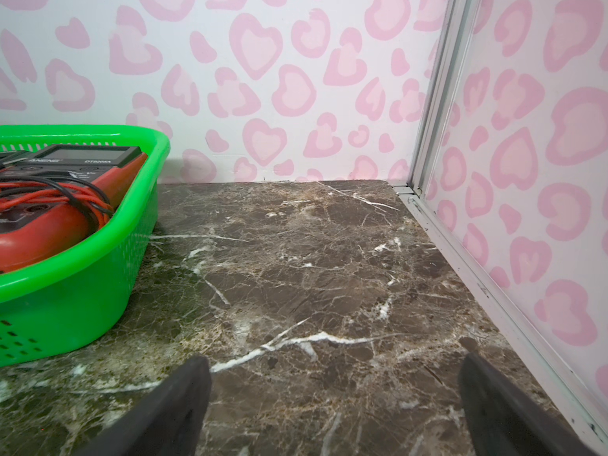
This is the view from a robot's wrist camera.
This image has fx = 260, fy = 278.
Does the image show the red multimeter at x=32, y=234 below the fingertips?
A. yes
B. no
B.
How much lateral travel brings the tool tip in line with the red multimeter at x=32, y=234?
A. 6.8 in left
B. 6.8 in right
A.
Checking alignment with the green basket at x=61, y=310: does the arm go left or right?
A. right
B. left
B.
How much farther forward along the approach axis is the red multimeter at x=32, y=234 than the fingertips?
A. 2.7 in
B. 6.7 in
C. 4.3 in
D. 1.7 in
A.
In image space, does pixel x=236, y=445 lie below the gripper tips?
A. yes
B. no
A.
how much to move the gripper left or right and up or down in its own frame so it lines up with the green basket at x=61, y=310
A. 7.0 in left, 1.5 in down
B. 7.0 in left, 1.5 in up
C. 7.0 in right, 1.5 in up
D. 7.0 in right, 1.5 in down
A.
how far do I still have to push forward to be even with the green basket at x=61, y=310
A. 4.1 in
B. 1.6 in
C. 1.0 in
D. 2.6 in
D.
